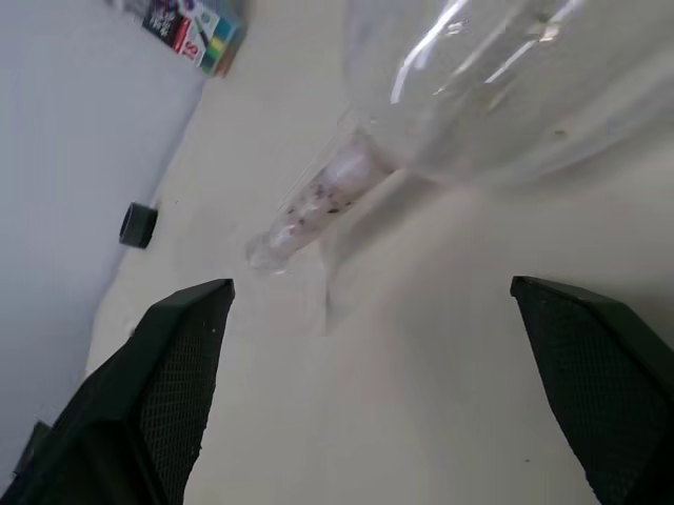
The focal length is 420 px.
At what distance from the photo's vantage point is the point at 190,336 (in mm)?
75

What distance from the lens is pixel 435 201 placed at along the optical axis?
0.458 ft

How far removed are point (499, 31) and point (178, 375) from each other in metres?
0.108

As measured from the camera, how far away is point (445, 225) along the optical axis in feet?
0.434

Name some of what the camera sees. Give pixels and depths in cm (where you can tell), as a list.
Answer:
- rounded bowl [504, 83]
- stem [317, 201]: 14.3 cm

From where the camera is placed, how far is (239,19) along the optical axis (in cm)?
46.0

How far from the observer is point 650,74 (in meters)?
0.094

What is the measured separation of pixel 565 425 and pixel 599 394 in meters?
0.014

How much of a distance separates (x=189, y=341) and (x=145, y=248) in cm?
59.4

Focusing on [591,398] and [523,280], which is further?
[523,280]

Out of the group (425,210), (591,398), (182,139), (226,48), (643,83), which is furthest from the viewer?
(182,139)

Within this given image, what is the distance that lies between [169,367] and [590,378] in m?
0.072

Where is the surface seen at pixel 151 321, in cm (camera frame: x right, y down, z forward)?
(-3.2, 1.2, 7.3)

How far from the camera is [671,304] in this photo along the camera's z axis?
8.0 cm

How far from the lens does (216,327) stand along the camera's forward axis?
91 mm

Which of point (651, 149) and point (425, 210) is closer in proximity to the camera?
point (651, 149)

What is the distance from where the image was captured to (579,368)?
0.246 ft

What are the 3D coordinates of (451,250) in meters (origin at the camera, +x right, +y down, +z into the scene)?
(0.037, -0.001, 0.127)
